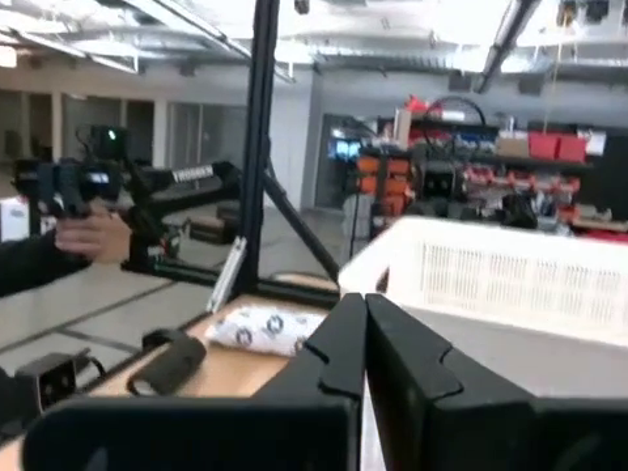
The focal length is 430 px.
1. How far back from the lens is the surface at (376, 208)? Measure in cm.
255.8 cm
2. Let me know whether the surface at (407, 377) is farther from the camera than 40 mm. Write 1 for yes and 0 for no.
1
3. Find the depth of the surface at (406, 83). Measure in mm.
4467 mm
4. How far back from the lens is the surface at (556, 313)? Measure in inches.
15.8 in
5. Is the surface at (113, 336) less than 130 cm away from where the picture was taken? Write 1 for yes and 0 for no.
0
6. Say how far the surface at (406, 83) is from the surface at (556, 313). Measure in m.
4.467 m
